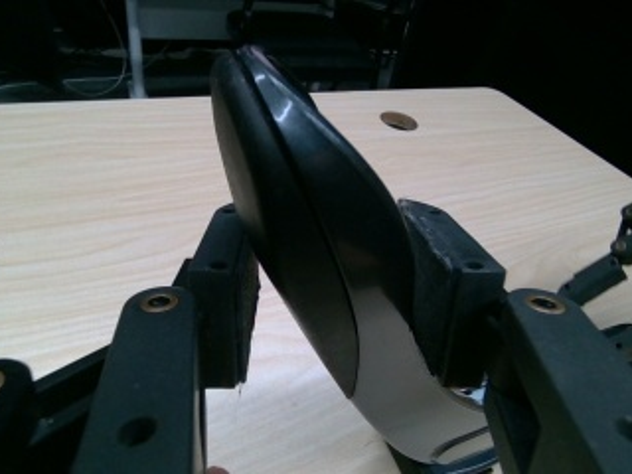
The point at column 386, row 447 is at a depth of twenty-four centimetres.
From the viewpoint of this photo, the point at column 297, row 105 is seven centimetres away.
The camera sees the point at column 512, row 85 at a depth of one hundred thirty-two centimetres.
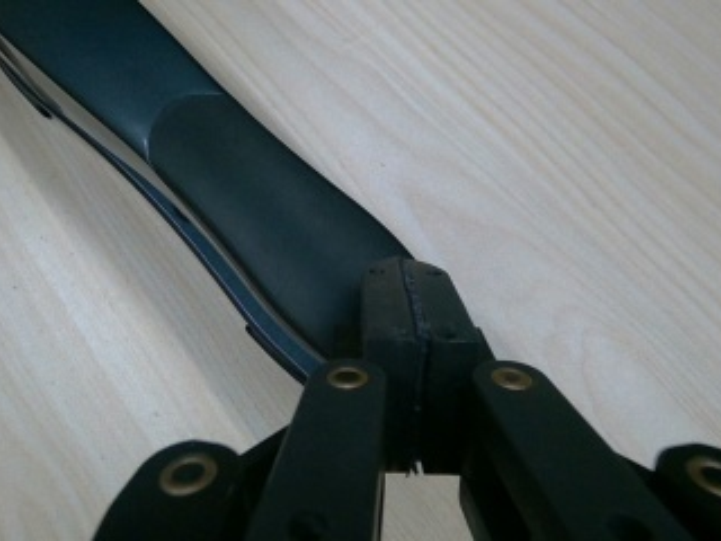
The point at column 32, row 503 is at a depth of seventeen centimetres.
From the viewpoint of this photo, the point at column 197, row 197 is thirteen centimetres away.
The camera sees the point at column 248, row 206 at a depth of thirteen centimetres.
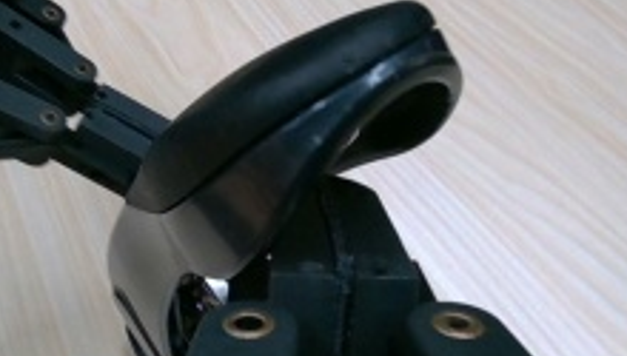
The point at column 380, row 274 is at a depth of eight centimetres.
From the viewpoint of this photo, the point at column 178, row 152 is nine centimetres away.
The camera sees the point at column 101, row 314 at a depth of thirty centimetres.
